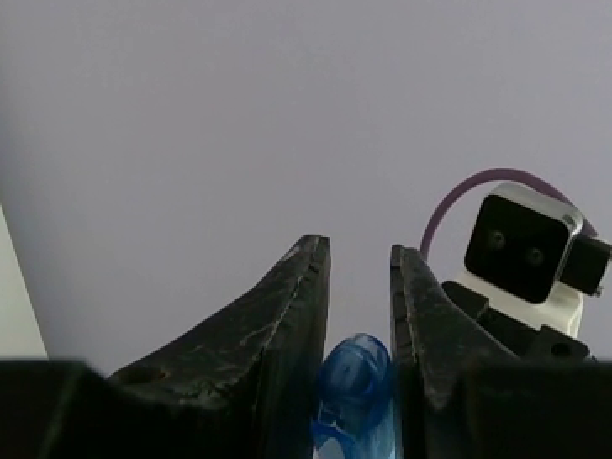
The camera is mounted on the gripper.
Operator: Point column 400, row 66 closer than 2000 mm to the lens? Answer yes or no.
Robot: yes
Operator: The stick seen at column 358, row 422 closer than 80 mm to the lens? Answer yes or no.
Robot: no
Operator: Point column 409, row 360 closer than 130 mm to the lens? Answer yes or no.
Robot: yes
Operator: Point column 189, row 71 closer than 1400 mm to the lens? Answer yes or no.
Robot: yes
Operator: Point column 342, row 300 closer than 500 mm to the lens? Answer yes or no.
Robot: no
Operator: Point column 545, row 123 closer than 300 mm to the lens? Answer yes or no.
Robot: no
